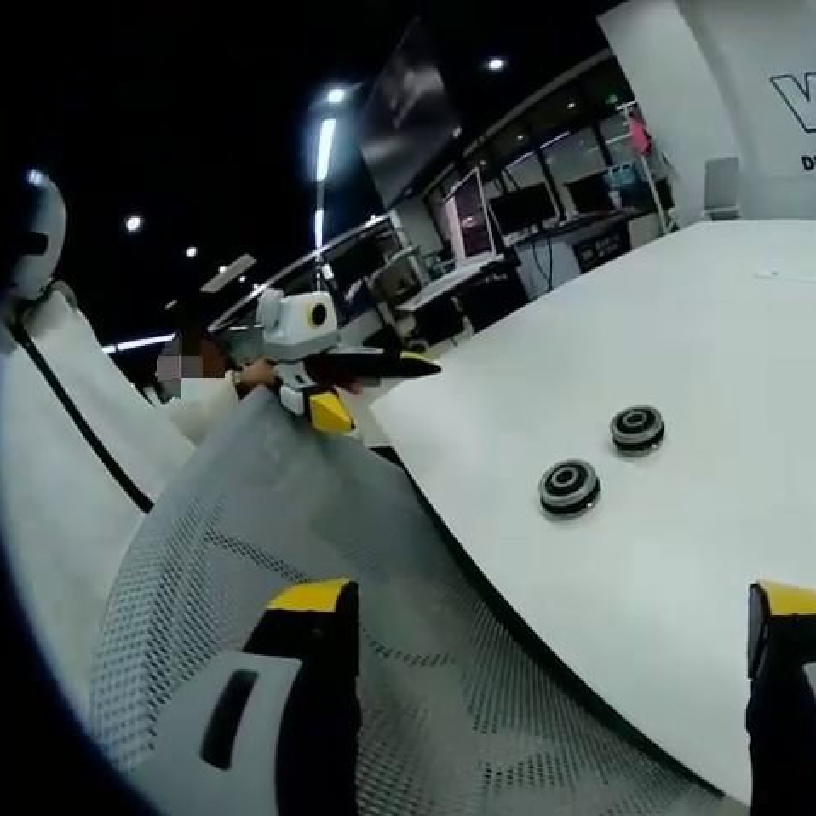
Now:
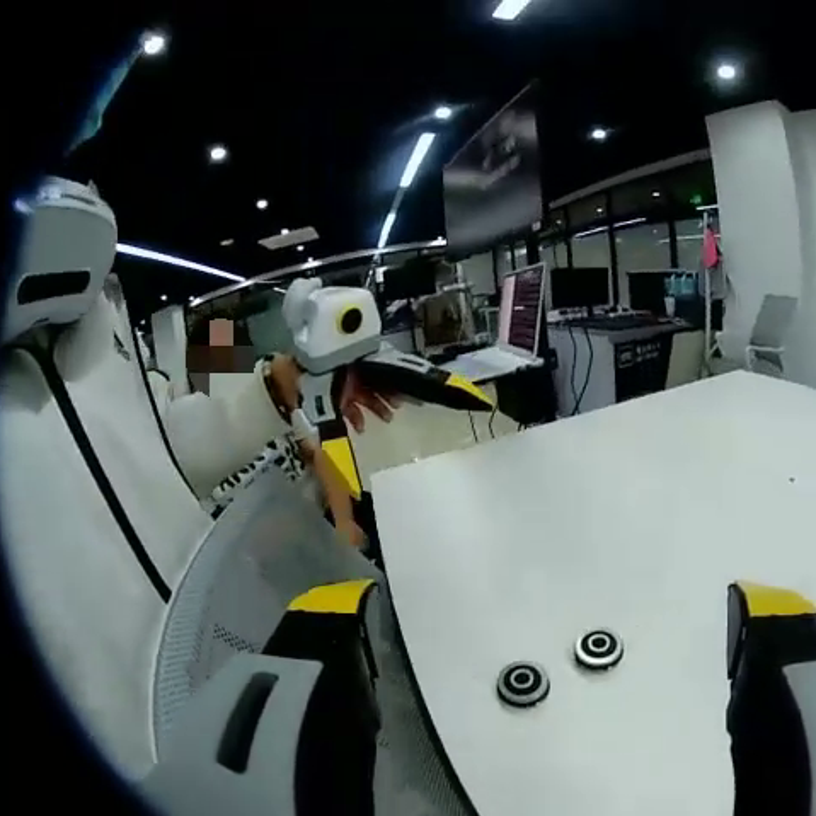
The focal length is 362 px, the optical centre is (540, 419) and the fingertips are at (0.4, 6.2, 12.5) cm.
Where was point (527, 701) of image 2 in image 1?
[574, 501]
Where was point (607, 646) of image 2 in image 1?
[644, 419]
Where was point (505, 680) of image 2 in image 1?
[546, 485]
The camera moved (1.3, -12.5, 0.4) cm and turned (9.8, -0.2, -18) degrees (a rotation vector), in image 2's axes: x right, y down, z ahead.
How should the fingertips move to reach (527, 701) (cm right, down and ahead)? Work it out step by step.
In image 1: (574, 501)
Lens distortion: too large to triangulate
Depth by eye ~ 22.5 cm
Right of the camera ~ -1.1 cm
Down from the camera ~ 22.5 cm
Offset = (right, down, depth) - fingertips = (-1.1, 22.5, 22.5) - (0.4, 6.2, 12.5) = (-1.5, 16.3, 10.0) cm
If I closed now, would that point be between the fingertips? no
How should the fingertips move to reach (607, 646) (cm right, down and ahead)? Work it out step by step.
In image 1: (644, 419)
Lens distortion: too large to triangulate
Depth by eye ~ 26.5 cm
Right of the camera ~ 5.7 cm
Down from the camera ~ 19.6 cm
Offset = (right, down, depth) - fingertips = (5.7, 19.6, 26.5) - (0.4, 6.2, 12.5) = (5.3, 13.4, 14.0) cm
If I closed now, would that point be between the fingertips? no
